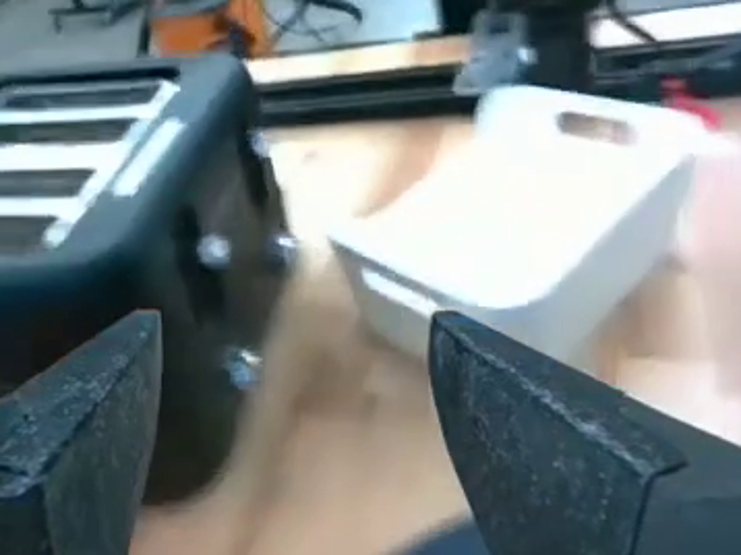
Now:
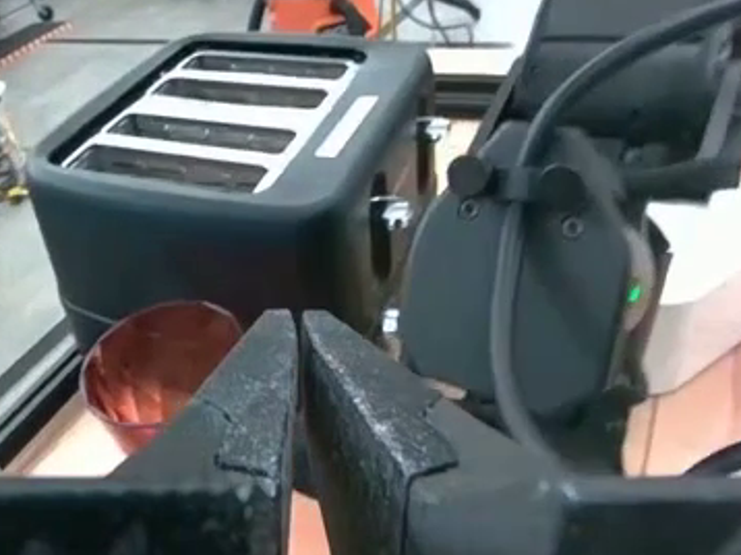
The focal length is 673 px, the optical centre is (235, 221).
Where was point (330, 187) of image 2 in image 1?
[120, 231]
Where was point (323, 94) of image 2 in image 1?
[132, 122]
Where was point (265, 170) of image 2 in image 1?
[54, 220]
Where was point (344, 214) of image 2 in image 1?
[142, 259]
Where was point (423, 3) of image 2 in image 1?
[307, 10]
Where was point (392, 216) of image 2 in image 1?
[205, 252]
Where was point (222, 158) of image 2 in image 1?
[13, 211]
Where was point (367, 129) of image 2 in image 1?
[169, 157]
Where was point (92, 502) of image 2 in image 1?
on the gripper
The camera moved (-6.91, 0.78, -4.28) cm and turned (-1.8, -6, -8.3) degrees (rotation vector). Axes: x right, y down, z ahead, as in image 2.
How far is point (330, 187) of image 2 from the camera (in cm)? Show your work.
In image 1: (120, 231)
Lens distortion: small
Corrected for the turn = (120, 231) rotated by (1.8, 6, 8.3) degrees = (193, 198)
Shift in x = 193 - 330 = -137 px
Pixels from centre = 193 - 235 = -42 px
Depth = (focal length * move right - pixels from centre * move ahead) / shift = (673 * (-6.91) - (-42) * (-4.28)) / (-137) = (-4650.43 - 179.76) / (-137) = -4830.19 / (-137) = 35.3 cm
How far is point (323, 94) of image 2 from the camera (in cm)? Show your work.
In image 1: (132, 122)
Lens distortion: small
Corrected for the turn = (132, 122) rotated by (1.8, 6, 8.3) degrees = (219, 93)
Shift in x = 219 - 323 = -104 px
Pixels from centre = 219 - 235 = -16 px
Depth = (focal length * move right - pixels from centre * move ahead) / shift = (673 * (-6.91) - (-16) * (-4.28)) / (-104) = (-4650.43 - 68.48) / (-104) = -4718.91 / (-104) = 45.4 cm
